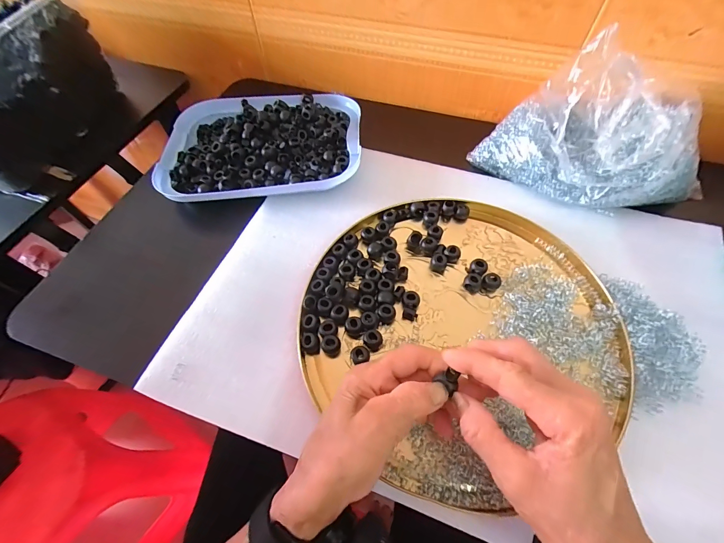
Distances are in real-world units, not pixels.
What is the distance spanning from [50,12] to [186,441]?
2.967ft

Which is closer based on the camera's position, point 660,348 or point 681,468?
point 681,468

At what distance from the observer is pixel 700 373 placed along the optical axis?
283 mm

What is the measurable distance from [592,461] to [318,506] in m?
0.15

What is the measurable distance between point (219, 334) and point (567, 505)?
0.29m

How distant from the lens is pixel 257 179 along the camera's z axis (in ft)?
1.30

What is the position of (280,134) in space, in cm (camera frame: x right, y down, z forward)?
(-10.4, -17.6, 42.4)

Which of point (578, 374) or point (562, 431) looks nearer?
point (562, 431)

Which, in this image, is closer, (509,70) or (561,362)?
(561,362)

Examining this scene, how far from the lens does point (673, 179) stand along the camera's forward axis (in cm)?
34.7

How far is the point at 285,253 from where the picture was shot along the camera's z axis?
0.37m

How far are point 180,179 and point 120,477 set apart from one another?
460 millimetres

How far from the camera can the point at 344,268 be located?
0.34 meters

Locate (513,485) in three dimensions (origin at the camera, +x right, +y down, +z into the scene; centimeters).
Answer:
(8.3, 11.7, 18.1)

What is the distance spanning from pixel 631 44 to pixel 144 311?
2.271ft

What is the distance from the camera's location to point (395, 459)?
0.26 m

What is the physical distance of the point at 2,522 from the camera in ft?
1.41

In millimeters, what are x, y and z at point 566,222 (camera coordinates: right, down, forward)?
(243, -58, 391)

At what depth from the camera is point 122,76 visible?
50.3 centimetres

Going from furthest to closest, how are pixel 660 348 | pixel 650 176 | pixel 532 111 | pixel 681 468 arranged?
1. pixel 532 111
2. pixel 650 176
3. pixel 660 348
4. pixel 681 468

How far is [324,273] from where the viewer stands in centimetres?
33.9

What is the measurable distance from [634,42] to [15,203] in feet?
2.43

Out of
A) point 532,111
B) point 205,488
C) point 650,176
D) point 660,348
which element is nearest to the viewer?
point 660,348
